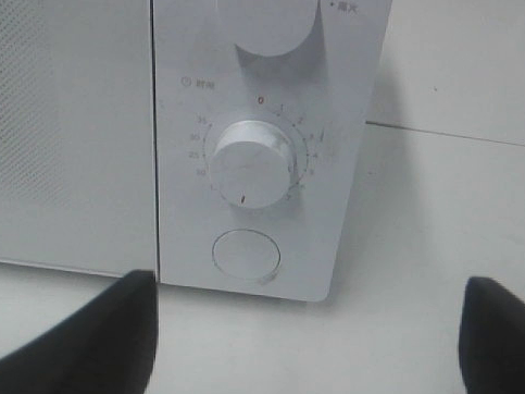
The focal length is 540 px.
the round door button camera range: 280 mm
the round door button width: 34 mm
